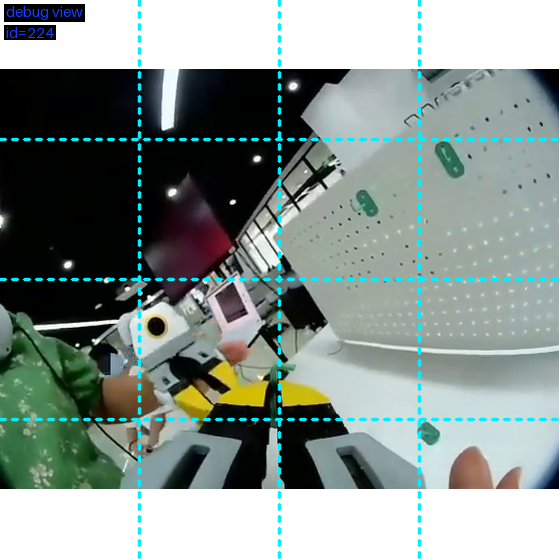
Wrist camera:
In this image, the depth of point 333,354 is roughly 57.4 cm.
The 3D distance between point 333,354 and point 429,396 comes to 33.7 cm.
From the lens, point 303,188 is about 422.6 cm away.
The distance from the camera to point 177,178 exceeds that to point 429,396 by 233.0 cm.
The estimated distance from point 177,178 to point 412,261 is 318.5 cm.
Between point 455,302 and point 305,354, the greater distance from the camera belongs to point 305,354.
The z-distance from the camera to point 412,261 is 28.8 cm.
